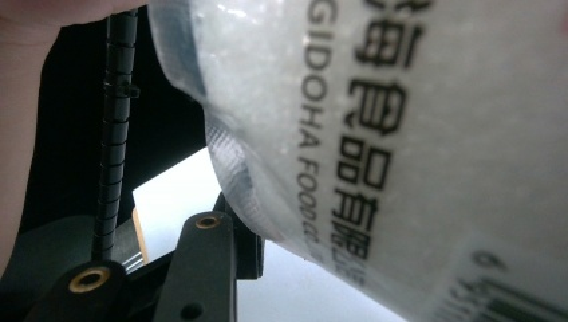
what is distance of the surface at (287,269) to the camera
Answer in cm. The surface at (287,269) is at a depth of 24.1 centimetres.
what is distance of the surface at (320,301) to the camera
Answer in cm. The surface at (320,301) is at a depth of 21.4 centimetres.
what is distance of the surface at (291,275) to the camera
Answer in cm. The surface at (291,275) is at a depth of 23.6 centimetres.
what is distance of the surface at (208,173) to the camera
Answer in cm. The surface at (208,173) is at a depth of 36.3 centimetres.
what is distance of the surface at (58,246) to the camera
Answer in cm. The surface at (58,246) is at a depth of 22.5 centimetres.
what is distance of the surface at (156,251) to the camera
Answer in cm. The surface at (156,251) is at a depth of 30.1 centimetres.
